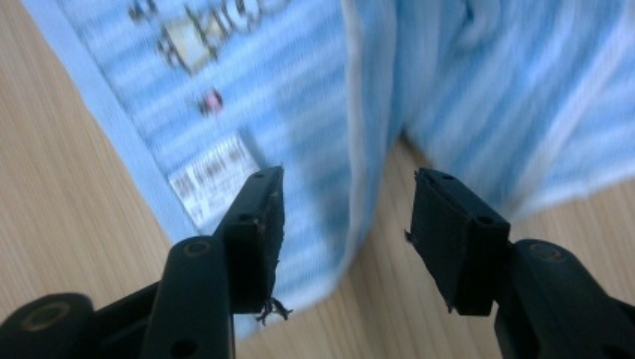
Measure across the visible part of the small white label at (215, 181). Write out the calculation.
Actual size ~ 3.9 cm
Edges: (182, 204), (252, 157)
Apparent size = sqrt((252 - 182)**2 + (204 - 157)**2) = 84 px
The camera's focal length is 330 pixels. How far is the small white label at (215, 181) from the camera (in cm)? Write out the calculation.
Depth = focal length * actual size / apparent size = 330 * 3.9 / 84 = 15.3 cm
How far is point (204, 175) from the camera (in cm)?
14.7
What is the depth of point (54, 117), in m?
0.146
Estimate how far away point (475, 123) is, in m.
0.146
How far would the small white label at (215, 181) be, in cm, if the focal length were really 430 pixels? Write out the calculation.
Depth = focal length * actual size / apparent size = 430 * 3.9 / 84 = 20.0 cm
